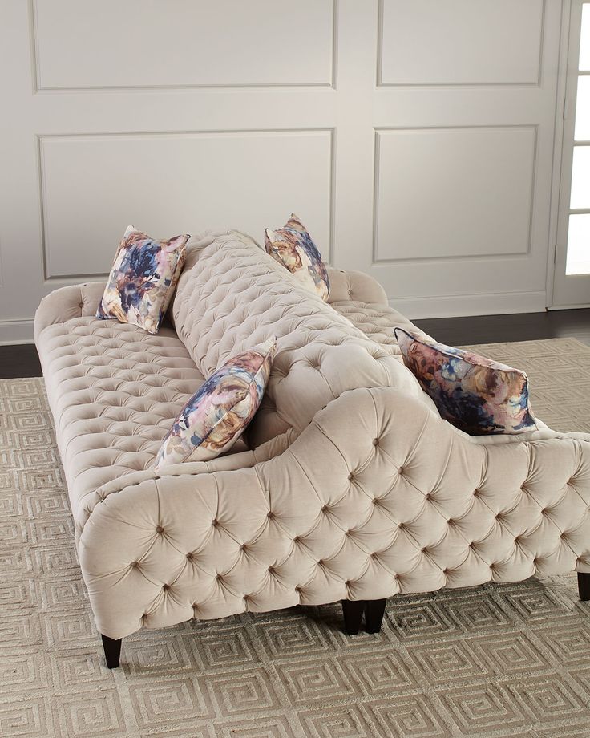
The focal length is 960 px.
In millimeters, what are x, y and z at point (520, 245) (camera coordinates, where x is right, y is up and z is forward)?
(1338, 734, 5719)

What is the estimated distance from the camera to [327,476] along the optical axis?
235 cm

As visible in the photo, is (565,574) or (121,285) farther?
(121,285)

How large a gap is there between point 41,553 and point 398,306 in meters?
3.05

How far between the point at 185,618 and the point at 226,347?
0.97m

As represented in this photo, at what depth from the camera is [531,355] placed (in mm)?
4938

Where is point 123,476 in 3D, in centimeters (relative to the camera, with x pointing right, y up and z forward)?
(-42, -27, 238)

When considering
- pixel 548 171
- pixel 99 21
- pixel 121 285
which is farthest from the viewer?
pixel 548 171

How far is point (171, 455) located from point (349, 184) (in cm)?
322

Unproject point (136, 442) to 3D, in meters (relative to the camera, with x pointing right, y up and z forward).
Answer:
(-0.46, -0.21, 2.78)

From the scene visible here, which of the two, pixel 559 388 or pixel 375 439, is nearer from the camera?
pixel 375 439

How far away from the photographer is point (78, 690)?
236cm

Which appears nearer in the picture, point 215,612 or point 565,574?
point 215,612

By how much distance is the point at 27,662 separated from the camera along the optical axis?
2.47 metres

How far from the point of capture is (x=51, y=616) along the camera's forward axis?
2.69m

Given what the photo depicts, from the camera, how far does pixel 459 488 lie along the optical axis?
97.1 inches

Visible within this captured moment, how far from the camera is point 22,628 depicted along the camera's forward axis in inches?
103

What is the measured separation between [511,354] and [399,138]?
137 cm

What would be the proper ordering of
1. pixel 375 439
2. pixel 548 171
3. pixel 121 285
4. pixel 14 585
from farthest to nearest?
pixel 548 171 > pixel 121 285 > pixel 14 585 > pixel 375 439

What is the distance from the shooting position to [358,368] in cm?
240

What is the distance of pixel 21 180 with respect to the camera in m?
4.88

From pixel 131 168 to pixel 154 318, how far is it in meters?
1.44

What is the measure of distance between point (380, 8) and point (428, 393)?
3.18 meters
